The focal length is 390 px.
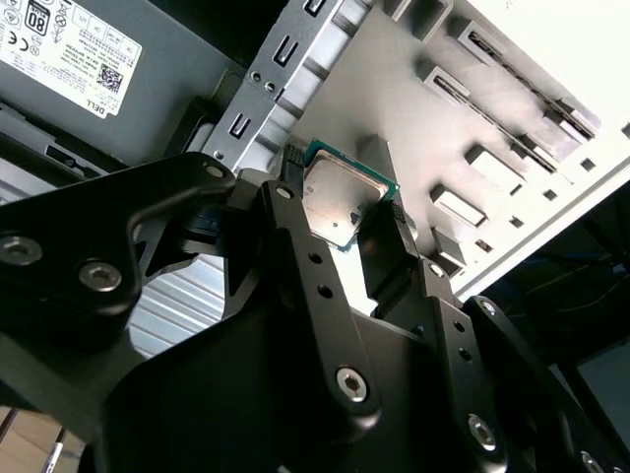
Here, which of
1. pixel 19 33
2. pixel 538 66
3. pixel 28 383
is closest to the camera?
pixel 28 383

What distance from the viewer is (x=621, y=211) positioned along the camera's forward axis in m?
1.074

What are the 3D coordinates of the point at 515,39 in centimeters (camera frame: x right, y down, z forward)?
(15.7, -15.2, 30.1)

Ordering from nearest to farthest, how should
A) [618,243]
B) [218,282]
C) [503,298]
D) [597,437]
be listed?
[597,437]
[218,282]
[618,243]
[503,298]

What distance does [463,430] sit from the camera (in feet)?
0.225

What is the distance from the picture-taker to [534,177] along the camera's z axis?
0.359m

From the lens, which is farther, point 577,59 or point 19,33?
point 577,59

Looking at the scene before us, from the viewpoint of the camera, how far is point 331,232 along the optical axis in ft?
0.512

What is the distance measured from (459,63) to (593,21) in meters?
0.102

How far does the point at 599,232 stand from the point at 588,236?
17.9 centimetres

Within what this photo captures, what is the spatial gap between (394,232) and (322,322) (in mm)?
72

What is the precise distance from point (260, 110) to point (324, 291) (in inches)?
4.33

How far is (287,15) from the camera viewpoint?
0.482 ft

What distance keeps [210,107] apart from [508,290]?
1.580 metres

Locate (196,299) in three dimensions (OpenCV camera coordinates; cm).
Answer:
(-14.5, 7.9, 47.8)

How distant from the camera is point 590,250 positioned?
1364mm

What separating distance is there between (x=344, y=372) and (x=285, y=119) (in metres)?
0.309

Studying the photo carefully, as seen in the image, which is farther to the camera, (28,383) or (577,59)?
(577,59)

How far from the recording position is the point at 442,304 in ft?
0.340

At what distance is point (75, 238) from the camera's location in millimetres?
70

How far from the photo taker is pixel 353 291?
1.503ft

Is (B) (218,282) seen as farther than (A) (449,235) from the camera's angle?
Yes

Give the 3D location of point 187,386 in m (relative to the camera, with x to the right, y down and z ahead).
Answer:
(-0.020, 0.024, 0.060)
